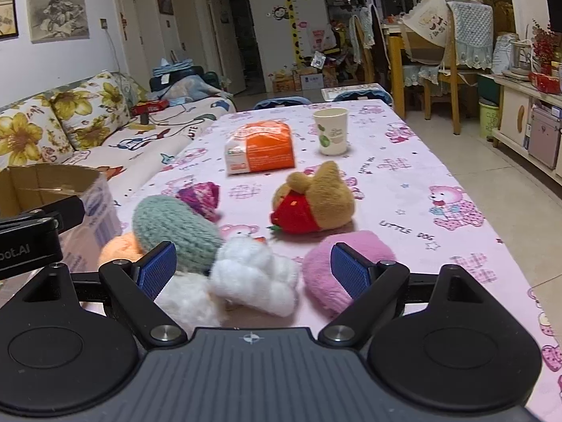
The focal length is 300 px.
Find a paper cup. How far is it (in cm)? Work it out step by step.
Pixel: (331, 132)
Opposite edges: (317, 132), (347, 131)
Span in pixels = √((347 - 317)² + (132 - 131)²) = 30 px
Actual span ≈ 5.1 cm
Distance = focal length × actual span / span in pixels = 300 × 5.1 / 30 = 51.0 cm
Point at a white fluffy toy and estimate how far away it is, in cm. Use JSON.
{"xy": [255, 276], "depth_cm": 18.8}
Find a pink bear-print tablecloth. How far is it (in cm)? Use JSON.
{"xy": [411, 178], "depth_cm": 37.2}
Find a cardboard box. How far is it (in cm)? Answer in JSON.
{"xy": [48, 186], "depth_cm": 33.1}
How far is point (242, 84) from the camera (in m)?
4.44
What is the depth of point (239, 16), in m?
4.18
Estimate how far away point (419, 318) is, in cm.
5.3
